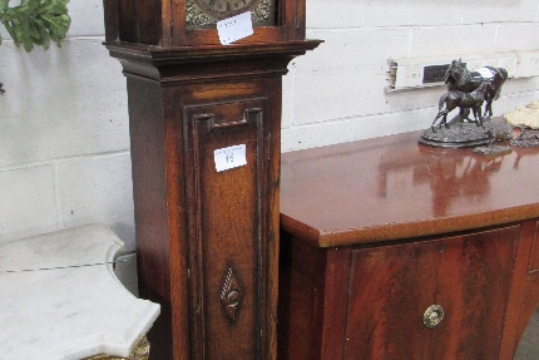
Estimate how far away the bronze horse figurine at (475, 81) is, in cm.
158.7
